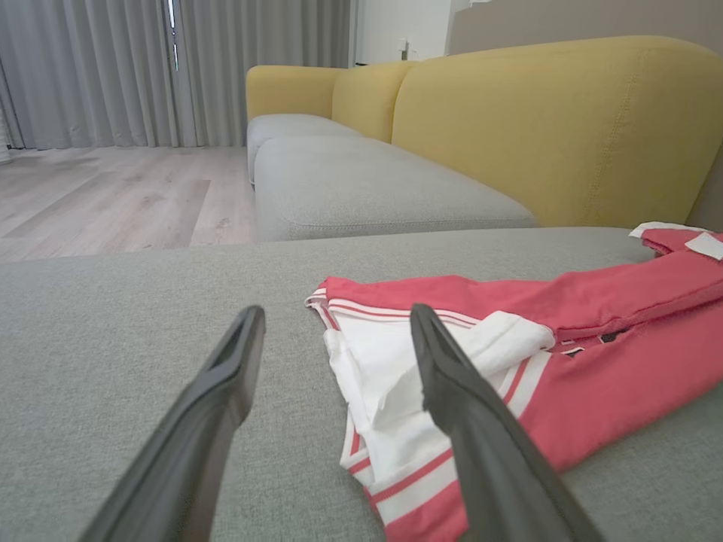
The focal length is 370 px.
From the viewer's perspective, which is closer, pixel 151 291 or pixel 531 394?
pixel 531 394

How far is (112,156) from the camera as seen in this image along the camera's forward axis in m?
2.741

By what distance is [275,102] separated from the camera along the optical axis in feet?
8.544

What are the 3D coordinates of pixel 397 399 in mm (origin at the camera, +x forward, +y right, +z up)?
(200, 19, -70)

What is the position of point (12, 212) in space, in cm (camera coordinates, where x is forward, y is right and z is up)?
(153.3, -159.1, 27.1)

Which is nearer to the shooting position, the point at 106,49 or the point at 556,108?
the point at 556,108

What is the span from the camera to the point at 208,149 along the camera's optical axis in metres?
3.199

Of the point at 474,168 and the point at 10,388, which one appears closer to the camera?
the point at 10,388

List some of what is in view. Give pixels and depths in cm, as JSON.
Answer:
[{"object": "yellow backrest", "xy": [560, 120], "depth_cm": 79.2}]

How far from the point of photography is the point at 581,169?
2.477 feet

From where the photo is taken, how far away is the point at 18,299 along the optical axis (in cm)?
29.9

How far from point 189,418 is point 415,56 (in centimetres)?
238.4

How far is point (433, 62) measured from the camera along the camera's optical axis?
1.406 m

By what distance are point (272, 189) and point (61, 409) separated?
0.715m

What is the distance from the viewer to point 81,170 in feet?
7.522

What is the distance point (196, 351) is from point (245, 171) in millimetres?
2480

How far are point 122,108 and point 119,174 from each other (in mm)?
1261

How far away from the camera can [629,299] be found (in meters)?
0.297
